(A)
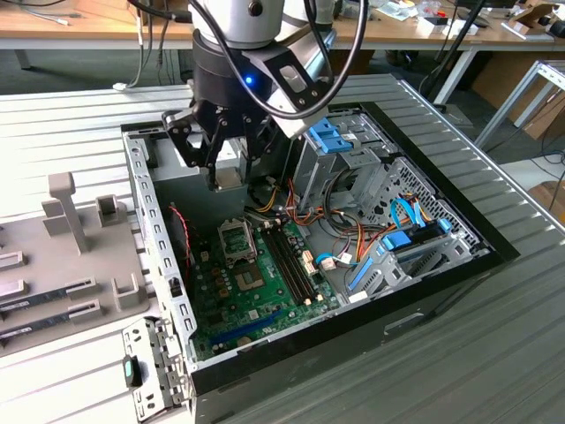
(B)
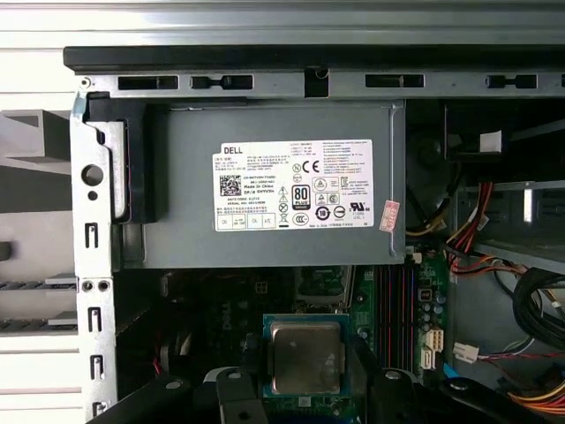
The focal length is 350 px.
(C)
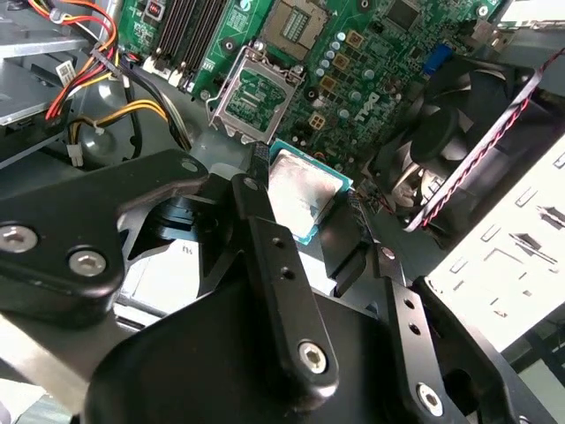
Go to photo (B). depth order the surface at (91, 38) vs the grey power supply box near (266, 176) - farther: surface at (91, 38)
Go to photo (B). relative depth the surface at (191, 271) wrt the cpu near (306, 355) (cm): 14.6
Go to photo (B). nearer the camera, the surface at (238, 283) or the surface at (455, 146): surface at (455, 146)
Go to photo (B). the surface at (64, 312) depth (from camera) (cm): 31.9
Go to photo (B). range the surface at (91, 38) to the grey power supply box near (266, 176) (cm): 26.7
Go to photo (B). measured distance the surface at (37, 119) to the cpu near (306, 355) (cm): 29.0
